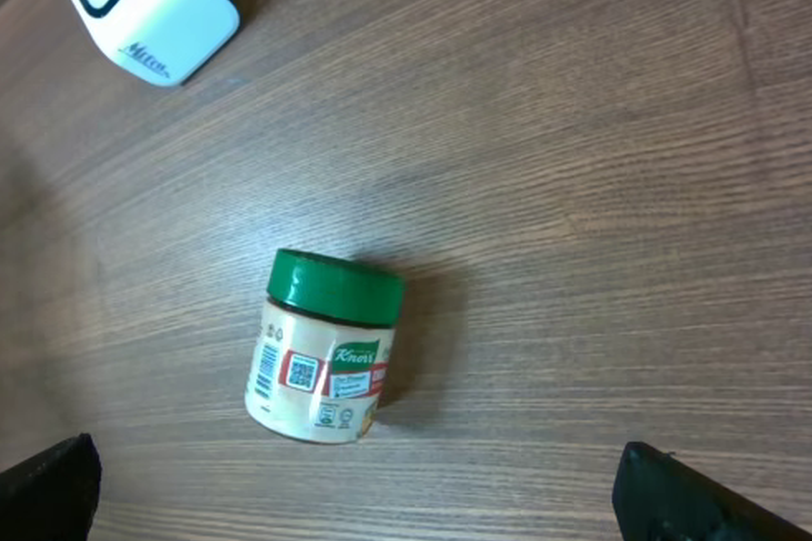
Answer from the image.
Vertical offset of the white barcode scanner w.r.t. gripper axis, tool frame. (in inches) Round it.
up by 3in

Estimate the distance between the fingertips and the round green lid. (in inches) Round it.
6in

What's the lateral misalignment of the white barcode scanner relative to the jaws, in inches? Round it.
left by 5in

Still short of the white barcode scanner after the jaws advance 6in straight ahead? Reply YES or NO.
YES

